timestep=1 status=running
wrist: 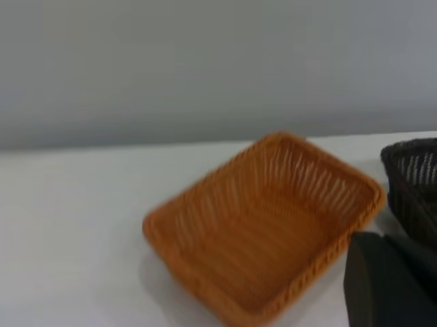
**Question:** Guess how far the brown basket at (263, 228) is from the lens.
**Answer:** ~606mm

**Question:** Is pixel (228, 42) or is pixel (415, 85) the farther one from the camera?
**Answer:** pixel (415, 85)

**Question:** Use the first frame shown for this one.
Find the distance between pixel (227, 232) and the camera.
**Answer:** ~598mm

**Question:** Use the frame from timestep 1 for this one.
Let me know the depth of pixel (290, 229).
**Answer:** ~607mm

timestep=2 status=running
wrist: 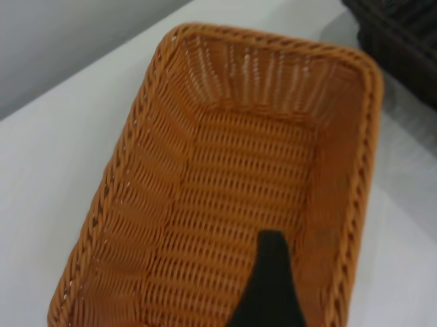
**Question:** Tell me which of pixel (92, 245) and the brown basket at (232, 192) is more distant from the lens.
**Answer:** the brown basket at (232, 192)

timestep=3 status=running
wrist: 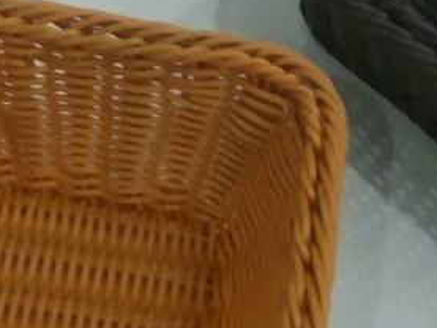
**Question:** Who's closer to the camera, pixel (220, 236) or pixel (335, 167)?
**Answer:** pixel (335, 167)

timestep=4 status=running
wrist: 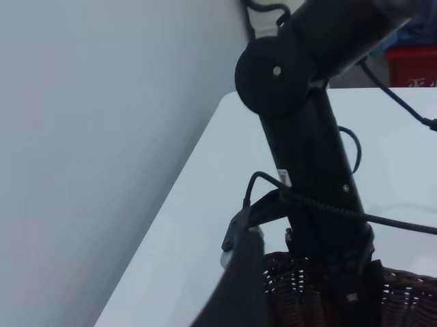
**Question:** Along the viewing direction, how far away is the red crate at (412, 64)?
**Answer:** ~1067mm

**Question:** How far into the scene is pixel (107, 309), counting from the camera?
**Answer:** ~646mm

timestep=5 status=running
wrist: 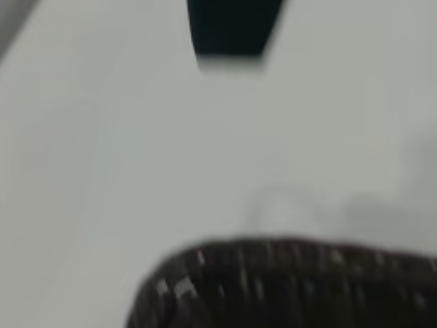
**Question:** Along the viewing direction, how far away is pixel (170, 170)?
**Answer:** ~668mm

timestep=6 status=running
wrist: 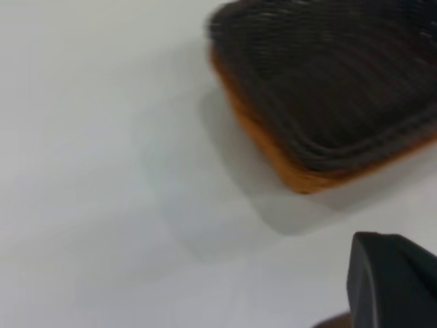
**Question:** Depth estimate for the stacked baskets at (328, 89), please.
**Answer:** ~466mm

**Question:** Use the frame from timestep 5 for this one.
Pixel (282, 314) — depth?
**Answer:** ~488mm

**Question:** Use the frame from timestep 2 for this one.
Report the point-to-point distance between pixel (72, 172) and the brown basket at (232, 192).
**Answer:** ~163mm

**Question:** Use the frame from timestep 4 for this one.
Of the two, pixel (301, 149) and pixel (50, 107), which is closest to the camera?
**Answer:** pixel (301, 149)

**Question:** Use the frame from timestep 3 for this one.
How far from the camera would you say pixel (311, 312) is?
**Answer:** ~306mm

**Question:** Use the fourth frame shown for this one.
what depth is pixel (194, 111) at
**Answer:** ~953mm

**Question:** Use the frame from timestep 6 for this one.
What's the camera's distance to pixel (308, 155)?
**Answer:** ~332mm

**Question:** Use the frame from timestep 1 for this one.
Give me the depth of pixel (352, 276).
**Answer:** ~108mm

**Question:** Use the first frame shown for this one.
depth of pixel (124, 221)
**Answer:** ~615mm

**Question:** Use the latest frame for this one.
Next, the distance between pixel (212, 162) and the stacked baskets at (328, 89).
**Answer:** ~152mm

